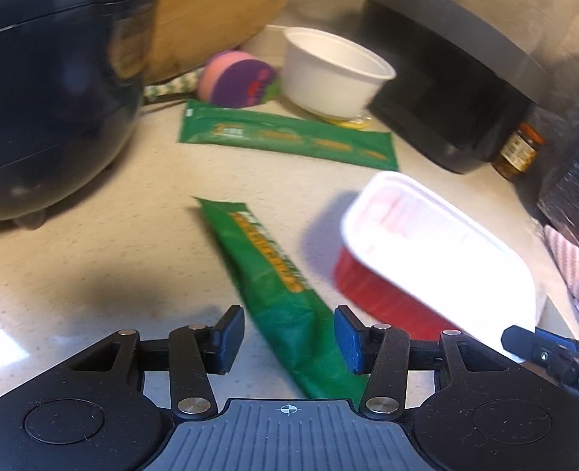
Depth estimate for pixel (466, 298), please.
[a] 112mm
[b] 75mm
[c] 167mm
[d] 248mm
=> d
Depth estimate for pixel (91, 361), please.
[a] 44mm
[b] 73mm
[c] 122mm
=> b
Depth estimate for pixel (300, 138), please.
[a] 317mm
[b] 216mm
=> a
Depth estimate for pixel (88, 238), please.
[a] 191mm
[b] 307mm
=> a
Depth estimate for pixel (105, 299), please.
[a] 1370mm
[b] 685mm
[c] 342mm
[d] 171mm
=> d
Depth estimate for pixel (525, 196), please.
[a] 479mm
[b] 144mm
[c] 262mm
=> a
